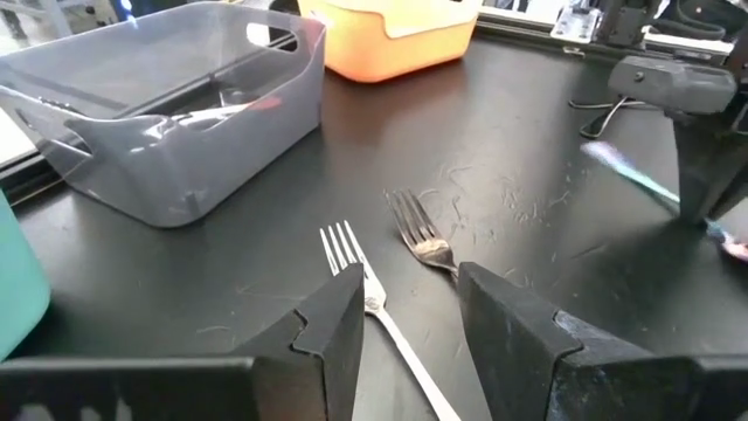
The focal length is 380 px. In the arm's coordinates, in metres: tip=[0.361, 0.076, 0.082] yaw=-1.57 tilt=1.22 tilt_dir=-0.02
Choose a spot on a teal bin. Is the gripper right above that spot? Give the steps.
Teal bin: at (25, 285)
Where the gripper would land: (391, 406)
Offset right in the image: about -0.168 m
Offset up in the image: about 0.037 m
Image right, in the arm's axes = (cos(yaw), sin(yaw)) = (cos(-1.57), sin(-1.57)) = (0.001, -1.000)
Image up, in the arm's axes = (-sin(yaw), cos(yaw)) = (1.000, 0.001)
Move = offset right * image right + offset up * image up = -0.168 * (0.001, -1.000) + 0.037 * (1.000, 0.001) = (0.037, 0.168) m
Target = tip + move = (0.361, 0.076) + (0.037, 0.168) = (0.398, 0.244) m
Distance to move = sqrt(0.037^2 + 0.168^2) = 0.172 m
Lined up (within 0.02 m)? 0.172 >= 0.02, so no
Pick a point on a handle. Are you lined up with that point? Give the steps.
Handle: at (435, 391)
Where the gripper would land: (391, 406)
Offset right in the image: about 0.019 m
Offset up in the image: about 0.007 m
Image right, in the arm's axes = (cos(yaw), sin(yaw)) = (cos(-1.57), sin(-1.57)) = (0.001, -1.000)
Image up, in the arm's axes = (-sin(yaw), cos(yaw)) = (1.000, 0.001)
Move = offset right * image right + offset up * image up = 0.019 * (0.001, -1.000) + 0.007 * (1.000, 0.001) = (0.007, -0.019) m
Target = tip + move = (0.361, 0.076) + (0.007, -0.019) = (0.368, 0.057) m
Distance to move = sqrt(0.007^2 + (-0.019)^2) = 0.02025 m
Lined up (within 0.02 m)? 0.02025 >= 0.02, so no
